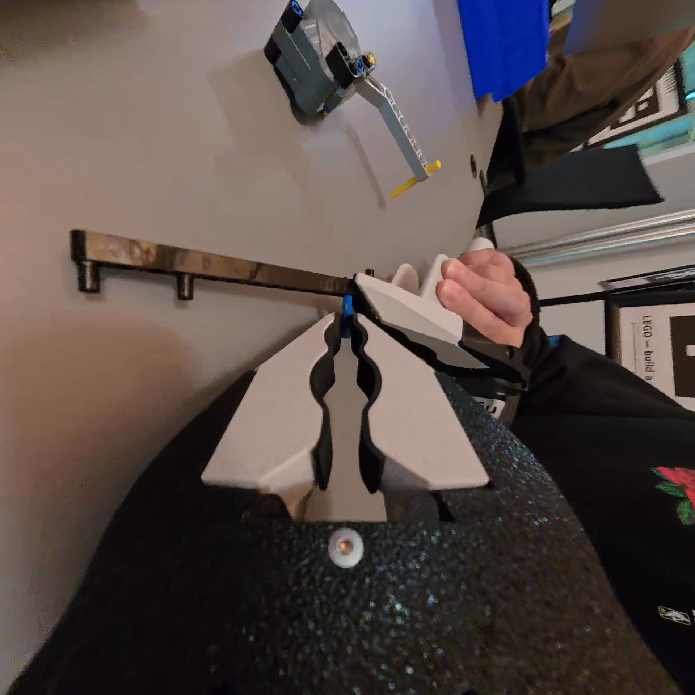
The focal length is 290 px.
<question>Judging by depth only, is the point at (381, 357) nearer to the viewer than the grey Lego assembly at (316, 64)?</question>
<answer>Yes.</answer>
<question>The blue container at (504, 45) from the grey Lego assembly at (316, 64), distance?</question>
<answer>Around 514 millimetres.</answer>
<question>Less than 1000 millimetres from the camera: is that where the blue container at (504, 45) is?</question>
<answer>Yes.</answer>
<question>what depth is the long black beam at (210, 263) at</question>
<answer>It's about 102 millimetres away.</answer>
